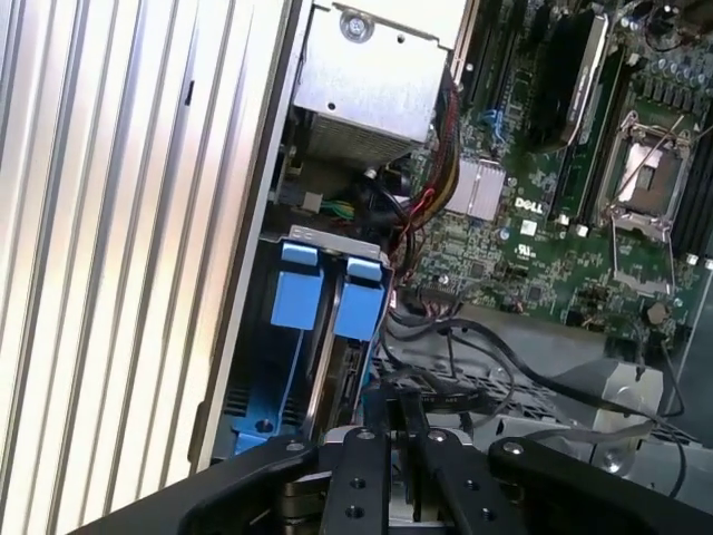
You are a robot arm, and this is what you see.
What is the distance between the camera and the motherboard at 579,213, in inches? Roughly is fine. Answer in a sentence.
The distance between the lens and the motherboard at 579,213 is 15 inches.
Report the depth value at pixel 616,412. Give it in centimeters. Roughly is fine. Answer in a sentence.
Seen from the camera, pixel 616,412 lies at a depth of 31 centimeters.
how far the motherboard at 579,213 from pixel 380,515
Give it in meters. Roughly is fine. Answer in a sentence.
Measured in 3D, the distance from the motherboard at 579,213 to pixel 380,515 is 0.36 meters.
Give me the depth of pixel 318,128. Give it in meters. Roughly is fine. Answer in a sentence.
From where the picture was taken, pixel 318,128 is about 0.22 meters away.
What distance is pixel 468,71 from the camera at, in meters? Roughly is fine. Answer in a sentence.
The z-distance from the camera to pixel 468,71 is 0.34 meters.
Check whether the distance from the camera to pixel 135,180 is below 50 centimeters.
Yes
